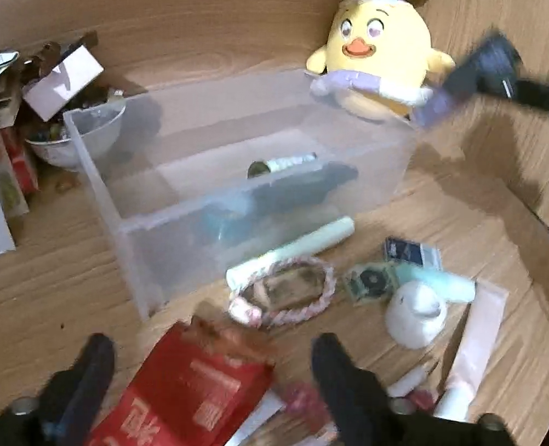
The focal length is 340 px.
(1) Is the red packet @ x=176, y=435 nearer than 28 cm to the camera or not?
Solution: yes
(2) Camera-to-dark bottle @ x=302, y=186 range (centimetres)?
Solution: 20.6 cm
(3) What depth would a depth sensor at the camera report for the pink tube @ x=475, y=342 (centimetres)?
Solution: 19.0 cm
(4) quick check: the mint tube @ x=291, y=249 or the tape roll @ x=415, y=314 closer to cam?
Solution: the tape roll
